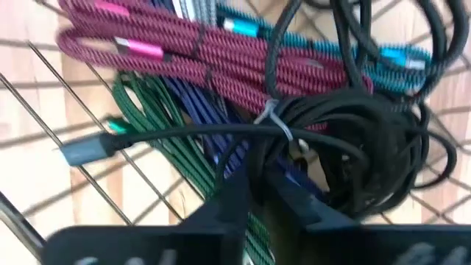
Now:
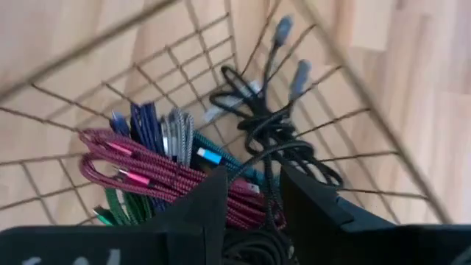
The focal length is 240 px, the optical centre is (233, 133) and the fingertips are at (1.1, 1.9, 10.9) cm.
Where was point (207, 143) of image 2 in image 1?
[234, 11]
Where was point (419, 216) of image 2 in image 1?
out of view
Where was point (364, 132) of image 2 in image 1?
out of view
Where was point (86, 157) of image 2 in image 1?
[66, 31]
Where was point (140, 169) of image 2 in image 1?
[145, 33]
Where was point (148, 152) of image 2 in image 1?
[152, 8]
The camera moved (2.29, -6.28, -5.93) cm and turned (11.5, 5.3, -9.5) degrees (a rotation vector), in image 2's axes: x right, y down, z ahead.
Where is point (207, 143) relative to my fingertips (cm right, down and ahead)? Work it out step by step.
In image 1: (234, 11)
Lens distortion: small
With the camera's turn undone = (234, 11) rotated by (-11.5, -5.3, 9.5) degrees = (227, 66)
Shift in y = 66 − 143 = -77 px
Pixels from centre = 66 − 133 = -67 px
Depth = (focal length × move down − pixels from centre × move ahead) / shift = (240 × (-6.28) − (-67) × (-5.93)) / (-77) = (-1507.2 − 397.31) / (-77) = -1904.51 / (-77) = 24.7 cm
Right of the camera = (x − centre x) × depth / focal length = (207 − 233) × 24.7 / 240 = -2.7 cm
Down from the camera = (y − centre y) × depth / focal length = (143 − 133) × 24.7 / 240 = 1.0 cm
From the fingertips = (right, down, depth) − fingertips = (-2.7, 1.0, 24.7) − (1.1, 1.9, 10.9) = (-3.8, -0.9, 13.8) cm
If I closed now, would that point be between the fingertips? no
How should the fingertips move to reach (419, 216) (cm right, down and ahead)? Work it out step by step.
In image 1: out of view, so can't triangulate
Depth ≈ 24.7 cm
Right of the camera ≈ 19.4 cm
Down from the camera ≈ 8.7 cm
From the fingertips = (right, down, depth) − fingertips = (19.4, 8.7, 24.7) − (1.1, 1.9, 10.9) = (18.3, 6.8, 13.8) cm
If I closed now, would that point be between the fingertips? no
